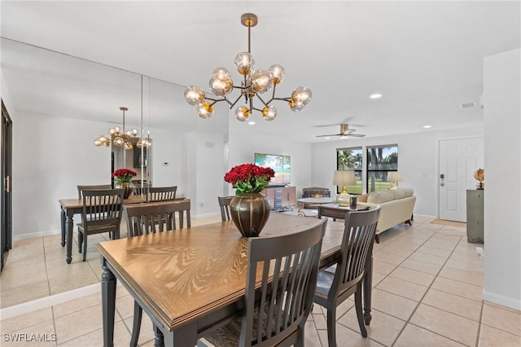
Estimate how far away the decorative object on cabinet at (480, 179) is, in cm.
405.9
